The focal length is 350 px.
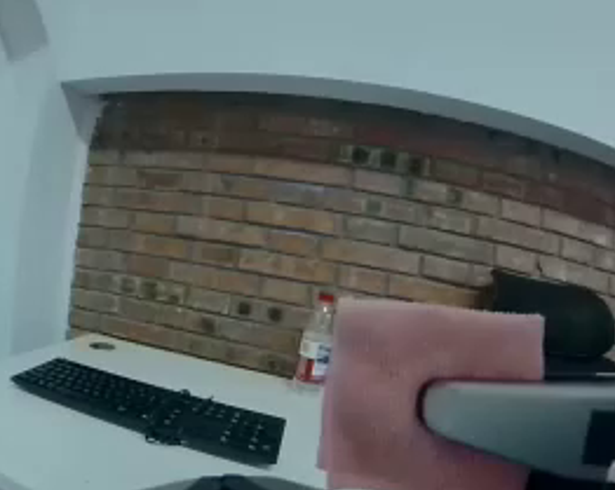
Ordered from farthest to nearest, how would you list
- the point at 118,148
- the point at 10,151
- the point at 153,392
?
the point at 118,148, the point at 10,151, the point at 153,392

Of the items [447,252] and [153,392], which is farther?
[447,252]

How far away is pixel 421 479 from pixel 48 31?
42.45 inches

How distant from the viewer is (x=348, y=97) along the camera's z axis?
0.831 meters

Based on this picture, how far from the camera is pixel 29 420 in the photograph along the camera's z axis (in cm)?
34.2

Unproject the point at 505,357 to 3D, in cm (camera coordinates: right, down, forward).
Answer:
(8.6, 4.4, 14.3)

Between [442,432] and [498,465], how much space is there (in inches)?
1.33

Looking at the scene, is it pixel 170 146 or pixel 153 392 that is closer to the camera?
pixel 153 392

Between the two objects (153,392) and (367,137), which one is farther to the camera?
(367,137)

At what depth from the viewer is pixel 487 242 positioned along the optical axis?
86.6 cm

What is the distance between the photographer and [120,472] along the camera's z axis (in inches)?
12.18

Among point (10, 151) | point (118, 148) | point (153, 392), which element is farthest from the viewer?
point (118, 148)

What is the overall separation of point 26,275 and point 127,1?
752mm

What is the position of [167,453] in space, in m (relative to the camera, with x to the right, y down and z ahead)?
(-0.170, 0.267, 0.375)

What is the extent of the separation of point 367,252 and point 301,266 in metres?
0.158

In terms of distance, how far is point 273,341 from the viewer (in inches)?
32.92

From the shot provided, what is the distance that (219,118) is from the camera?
897 mm

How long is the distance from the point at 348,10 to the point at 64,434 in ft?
3.140

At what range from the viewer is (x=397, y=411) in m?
0.145

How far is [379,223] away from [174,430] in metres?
0.648

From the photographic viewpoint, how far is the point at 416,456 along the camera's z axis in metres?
0.140

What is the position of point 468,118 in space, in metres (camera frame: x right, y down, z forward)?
(0.377, -0.296, 0.828)

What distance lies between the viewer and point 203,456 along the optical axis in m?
0.391
